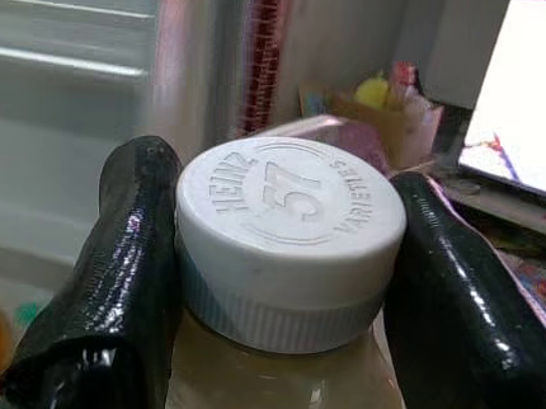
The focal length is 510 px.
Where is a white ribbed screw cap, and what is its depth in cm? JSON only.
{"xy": [291, 225], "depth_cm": 7.4}
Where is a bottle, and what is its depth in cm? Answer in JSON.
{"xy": [282, 403], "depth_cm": 8.3}
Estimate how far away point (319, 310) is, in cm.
7.3
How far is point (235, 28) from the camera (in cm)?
44.1
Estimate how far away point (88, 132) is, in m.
0.55
